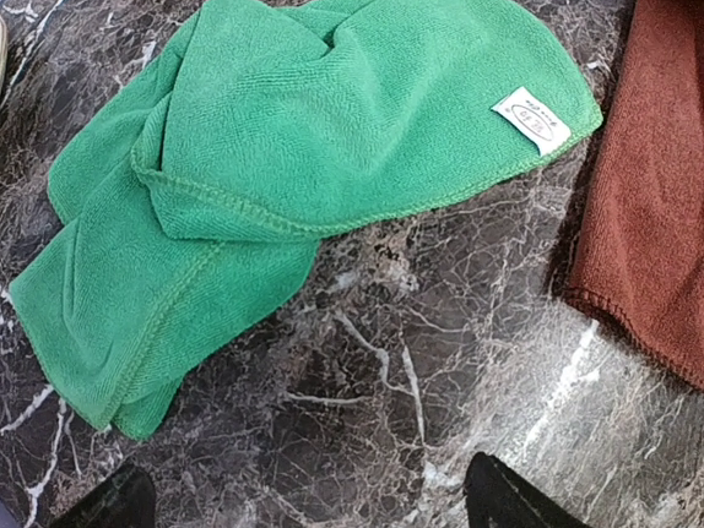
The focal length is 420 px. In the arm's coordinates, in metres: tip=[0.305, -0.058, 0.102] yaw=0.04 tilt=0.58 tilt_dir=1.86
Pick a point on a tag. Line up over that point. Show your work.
Tag: at (530, 119)
Spot straight below the gripper: (341, 412)
Offset right in the image ≈ 0.096 m
Offset up in the image ≈ 0.132 m
Image right, in the arm's axes = (cos(yaw), sin(yaw)) = (cos(0.04), sin(0.04)) = (0.999, 0.040)
Image up, in the arm's axes = (-sin(yaw), cos(yaw)) = (-0.040, 0.999)
Move = offset right * image right + offset up * image up = 0.096 * (0.999, 0.040) + 0.132 * (-0.040, 0.999) = (0.091, 0.136) m
Target = tip + move = (0.305, -0.058) + (0.091, 0.136) = (0.396, 0.078) m
Distance to move = sqrt(0.091^2 + 0.136^2) = 0.164 m
Lined up already (within 0.02 m)? 0.164 >= 0.02, so no
